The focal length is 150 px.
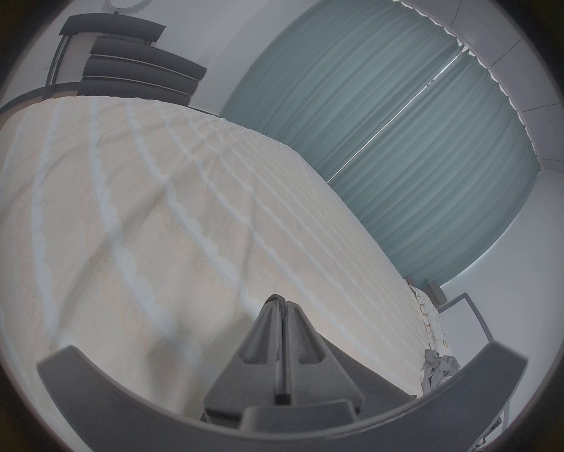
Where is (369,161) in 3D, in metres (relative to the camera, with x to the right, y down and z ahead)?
(0.817, -0.597, 1.240)

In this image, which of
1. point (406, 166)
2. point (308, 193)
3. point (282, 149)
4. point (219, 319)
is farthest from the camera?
point (406, 166)

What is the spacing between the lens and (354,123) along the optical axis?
1.188m

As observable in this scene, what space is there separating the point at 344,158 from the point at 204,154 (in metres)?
1.394

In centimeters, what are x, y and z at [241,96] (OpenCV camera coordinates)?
(-52.3, -167.2, 157.7)

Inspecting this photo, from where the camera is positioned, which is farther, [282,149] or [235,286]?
[282,149]

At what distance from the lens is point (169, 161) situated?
0.188 meters

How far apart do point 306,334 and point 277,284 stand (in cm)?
12.6

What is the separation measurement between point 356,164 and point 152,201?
5.038 feet

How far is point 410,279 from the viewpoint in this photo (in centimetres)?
127.4

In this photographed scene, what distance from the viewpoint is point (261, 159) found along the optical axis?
1.456ft

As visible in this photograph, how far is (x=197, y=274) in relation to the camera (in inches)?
5.07

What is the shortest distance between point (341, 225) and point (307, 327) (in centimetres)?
54.7

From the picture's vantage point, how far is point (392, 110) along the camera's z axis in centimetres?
99.8

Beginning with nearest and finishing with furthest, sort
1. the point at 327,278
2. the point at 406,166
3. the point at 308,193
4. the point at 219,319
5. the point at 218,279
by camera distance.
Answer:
the point at 219,319 < the point at 218,279 < the point at 327,278 < the point at 308,193 < the point at 406,166

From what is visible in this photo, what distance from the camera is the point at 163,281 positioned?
0.341 ft

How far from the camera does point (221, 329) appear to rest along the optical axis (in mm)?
112

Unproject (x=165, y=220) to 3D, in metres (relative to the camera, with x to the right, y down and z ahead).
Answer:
(-0.121, -0.006, 0.136)

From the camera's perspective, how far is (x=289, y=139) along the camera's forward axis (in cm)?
148.9

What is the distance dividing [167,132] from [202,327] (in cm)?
32.4

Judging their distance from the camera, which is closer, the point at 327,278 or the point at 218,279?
the point at 218,279

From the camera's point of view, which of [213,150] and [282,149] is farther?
[282,149]

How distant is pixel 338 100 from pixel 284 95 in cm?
59.3
